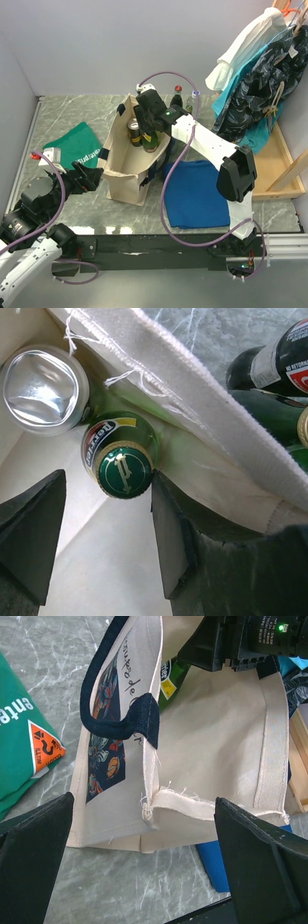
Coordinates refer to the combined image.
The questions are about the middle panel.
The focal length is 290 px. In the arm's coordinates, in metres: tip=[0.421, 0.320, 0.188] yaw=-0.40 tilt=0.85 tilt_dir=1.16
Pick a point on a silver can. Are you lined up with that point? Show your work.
Silver can: pixel (45, 388)
Going straight down, the gripper lands at: (107, 476)
Offset right in the picture: about -0.037 m
Offset up in the picture: about 0.049 m
Picture right, in the arm's axes = (cos(yaw), sin(yaw)) = (cos(-0.40), sin(-0.40)) = (0.921, -0.389)
Picture up, in the arm's axes = (-sin(yaw), cos(yaw)) = (0.389, 0.921)
Move = offset right * picture right + offset up * picture up = -0.037 * (0.921, -0.389) + 0.049 * (0.389, 0.921) = (-0.015, 0.060) m
Goal = tip + move = (0.421, 0.320) + (-0.015, 0.060) = (0.406, 0.380) m
Length of the move = sqrt((-0.015)^2 + 0.060^2) = 0.062 m
Lined up (within 0.02 m)? 0.062 >= 0.02, so no
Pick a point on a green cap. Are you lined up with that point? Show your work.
Green cap: pixel (125, 469)
Going straight down, the gripper lands at: (107, 476)
Offset right in the picture: about 0.009 m
Offset up in the picture: about 0.007 m
Picture right, in the arm's axes = (cos(yaw), sin(yaw)) = (cos(-0.40), sin(-0.40)) = (0.921, -0.389)
Picture up, in the arm's axes = (-sin(yaw), cos(yaw)) = (0.389, 0.921)
Move = offset right * picture right + offset up * picture up = 0.009 * (0.921, -0.389) + 0.007 * (0.389, 0.921) = (0.011, 0.003) m
Goal = tip + move = (0.421, 0.320) + (0.011, 0.003) = (0.432, 0.323) m
Length of the move = sqrt(0.011^2 + 0.003^2) = 0.011 m
Lined up (within 0.02 m)? 0.011 < 0.02, so yes
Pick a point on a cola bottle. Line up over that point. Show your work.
Cola bottle: pixel (293, 360)
Going straight down, the gripper lands at: (107, 476)
Offset right in the picture: about 0.128 m
Offset up in the picture: about 0.074 m
Picture right, in the arm's axes = (cos(yaw), sin(yaw)) = (cos(-0.40), sin(-0.40)) = (0.921, -0.389)
Picture up, in the arm's axes = (-sin(yaw), cos(yaw)) = (0.389, 0.921)
Move = offset right * picture right + offset up * picture up = 0.128 * (0.921, -0.389) + 0.074 * (0.389, 0.921) = (0.147, 0.018) m
Goal = tip + move = (0.421, 0.320) + (0.147, 0.018) = (0.568, 0.338) m
Length of the move = sqrt(0.147^2 + 0.018^2) = 0.148 m
Lined up already (within 0.02 m)? 0.148 >= 0.02, so no
